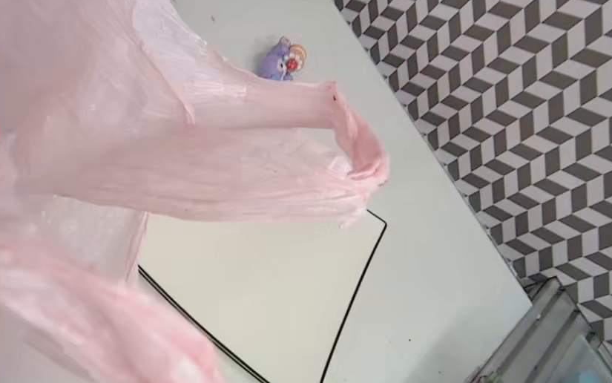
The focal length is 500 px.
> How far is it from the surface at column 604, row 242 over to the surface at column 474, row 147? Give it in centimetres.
17.7 cm
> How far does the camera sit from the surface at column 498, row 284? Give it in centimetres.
66.6 cm
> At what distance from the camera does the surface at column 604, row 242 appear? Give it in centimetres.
68.1 cm
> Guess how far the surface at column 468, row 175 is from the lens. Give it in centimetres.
75.2 cm
